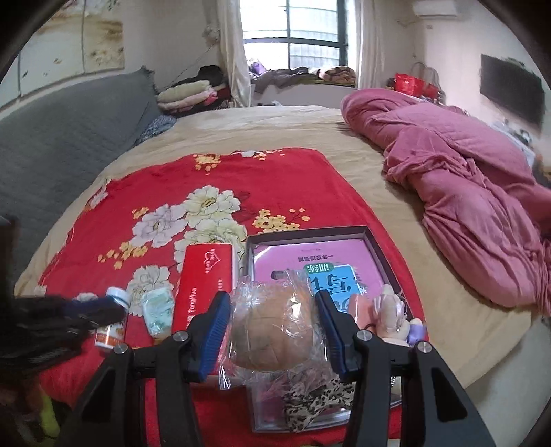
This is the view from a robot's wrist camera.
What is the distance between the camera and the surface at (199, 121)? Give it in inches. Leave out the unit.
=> 49.1
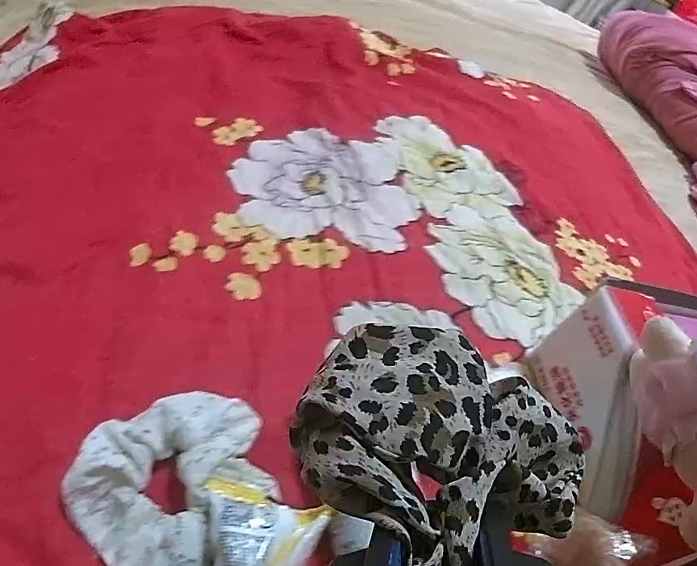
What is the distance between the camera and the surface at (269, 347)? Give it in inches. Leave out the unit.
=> 11.3
